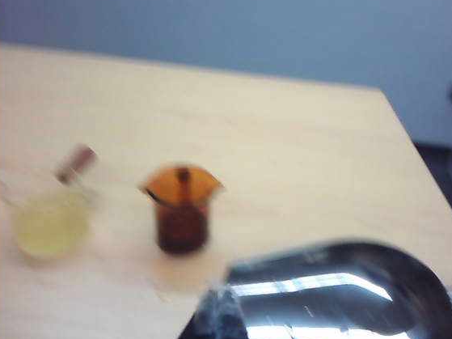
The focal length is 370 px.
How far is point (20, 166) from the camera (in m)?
0.416
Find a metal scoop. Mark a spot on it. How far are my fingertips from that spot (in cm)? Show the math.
Where the fingertips would meet: at (220, 297), depth ≈ 9.6 cm
Metal scoop: at (348, 300), depth ≈ 29.2 cm
Forward = object depth - fingertip depth = 29.2 - 9.6 = 19.6 cm
Right of the fingertips ≈ 8.2 cm
Down from the fingertips ≈ 7.8 cm
Total distance = √(forward² + right² + down²) = √(19.6² + 8.2² + 7.8²) = 22.6 cm
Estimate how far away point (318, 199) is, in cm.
42.0
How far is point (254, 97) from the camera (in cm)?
63.2
